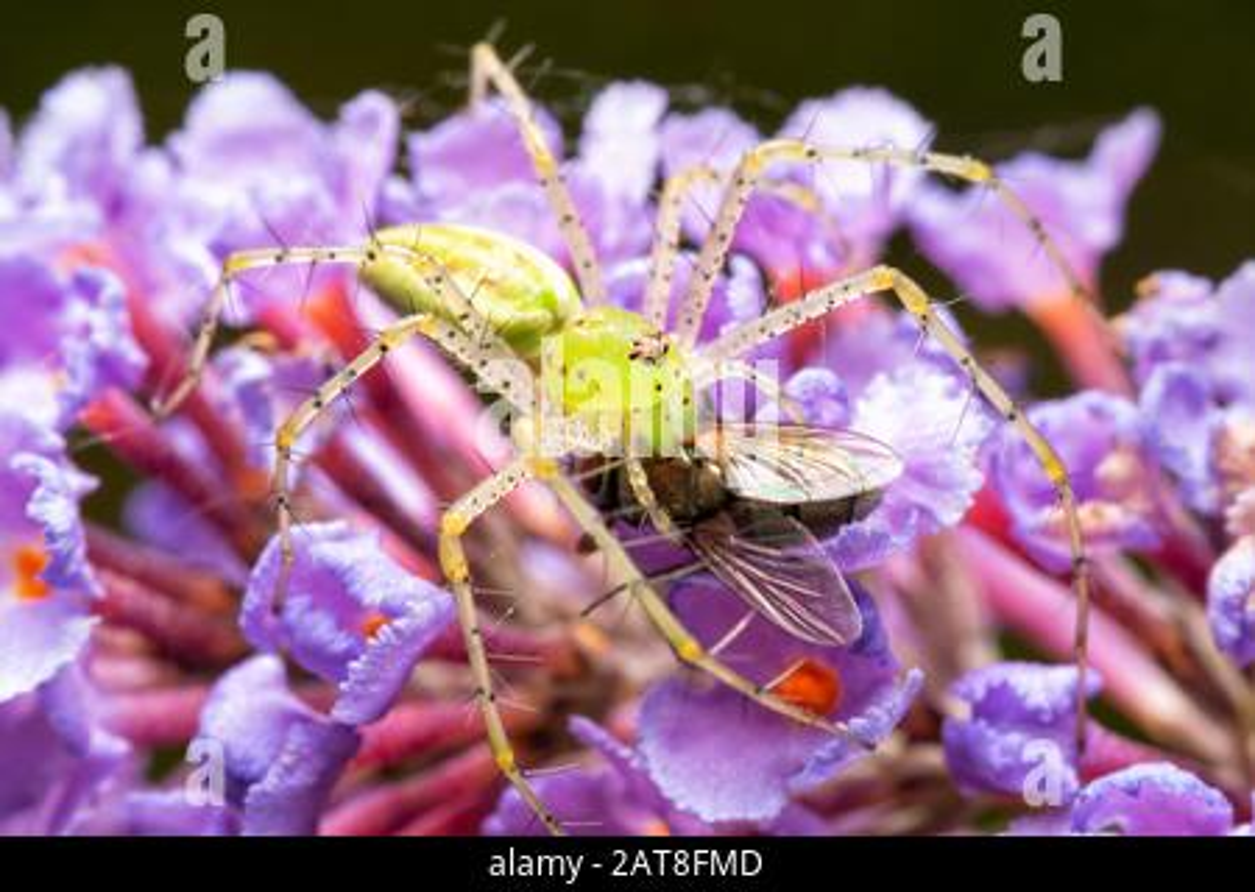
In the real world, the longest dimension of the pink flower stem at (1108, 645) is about 13 mm.
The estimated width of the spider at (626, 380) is 30 mm.
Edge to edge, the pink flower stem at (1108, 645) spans 2 mm.
